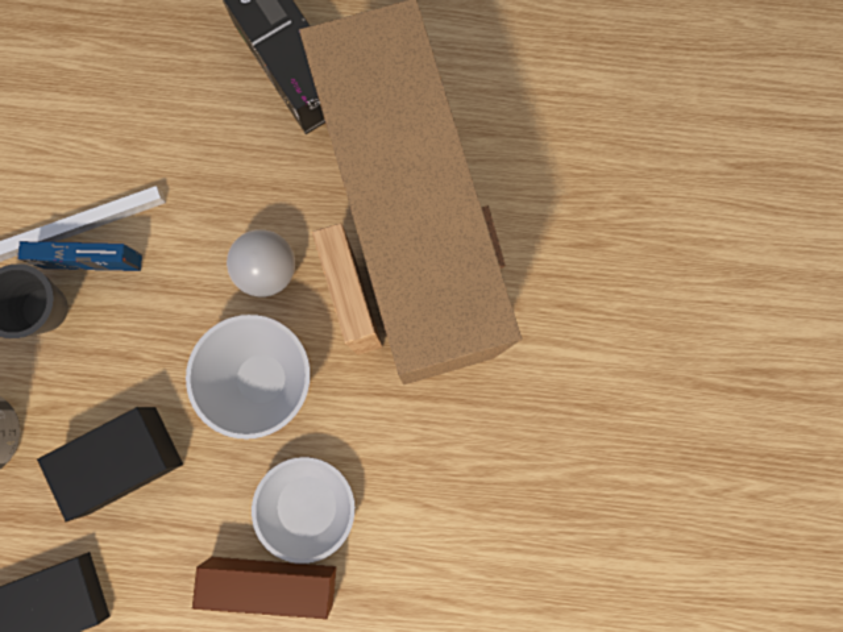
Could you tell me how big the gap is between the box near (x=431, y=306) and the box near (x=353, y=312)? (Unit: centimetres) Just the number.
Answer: 0.8
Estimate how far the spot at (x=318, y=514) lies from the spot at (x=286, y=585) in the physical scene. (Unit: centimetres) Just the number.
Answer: 6.4
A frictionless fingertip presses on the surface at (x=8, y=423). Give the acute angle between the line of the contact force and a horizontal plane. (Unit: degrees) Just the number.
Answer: 0
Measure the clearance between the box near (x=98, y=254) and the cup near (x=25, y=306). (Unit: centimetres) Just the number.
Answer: 0.5
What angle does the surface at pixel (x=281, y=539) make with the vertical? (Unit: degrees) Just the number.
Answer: 38
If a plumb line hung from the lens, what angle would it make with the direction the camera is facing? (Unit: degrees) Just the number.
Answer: 7
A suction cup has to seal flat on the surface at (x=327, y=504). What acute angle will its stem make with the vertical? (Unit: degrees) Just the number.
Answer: 0
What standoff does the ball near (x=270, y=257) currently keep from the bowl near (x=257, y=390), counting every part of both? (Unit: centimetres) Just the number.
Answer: 2.3
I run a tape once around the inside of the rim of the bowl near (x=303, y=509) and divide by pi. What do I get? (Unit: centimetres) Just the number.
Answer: 7.7
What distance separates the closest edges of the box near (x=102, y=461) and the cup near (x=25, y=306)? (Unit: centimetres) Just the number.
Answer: 9.2
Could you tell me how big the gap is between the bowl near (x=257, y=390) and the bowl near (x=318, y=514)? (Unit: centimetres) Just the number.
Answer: 3.1
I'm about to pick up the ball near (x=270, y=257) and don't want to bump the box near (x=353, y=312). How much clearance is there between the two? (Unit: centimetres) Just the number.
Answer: 2.7
